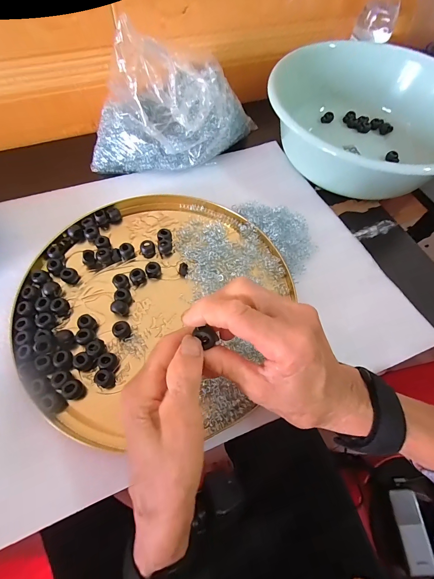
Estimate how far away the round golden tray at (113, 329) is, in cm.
31.5
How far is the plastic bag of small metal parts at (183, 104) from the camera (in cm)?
37.6
